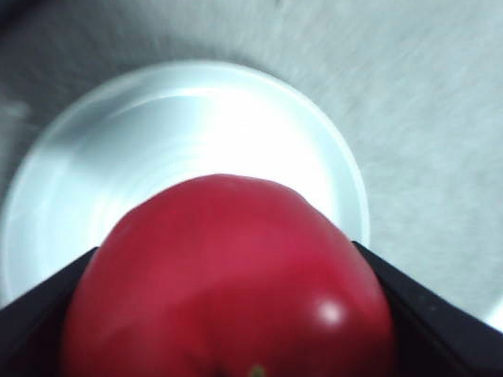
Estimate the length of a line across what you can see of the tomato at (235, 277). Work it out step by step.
Actual size ≈ 6.0 cm
Edges: (82, 277), (375, 277)
Apparent size = 375 - 82 = 293 px
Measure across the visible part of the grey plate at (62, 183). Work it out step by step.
Actual size ≈ 17.6 cm
Edges: (5, 197), (344, 142)
Apparent size = √((344 - 5)² + (197 - 142)²) = 343 px
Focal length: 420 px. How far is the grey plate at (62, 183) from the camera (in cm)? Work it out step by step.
Depth = focal length × actual size / apparent size = 420 × 17.6 / 343 = 21.6 cm
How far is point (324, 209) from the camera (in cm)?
25.1
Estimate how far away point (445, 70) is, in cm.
27.0
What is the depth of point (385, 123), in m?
0.263
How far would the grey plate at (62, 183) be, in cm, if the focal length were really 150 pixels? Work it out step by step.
Depth = focal length × actual size / apparent size = 150 × 17.6 / 343 = 7.7 cm
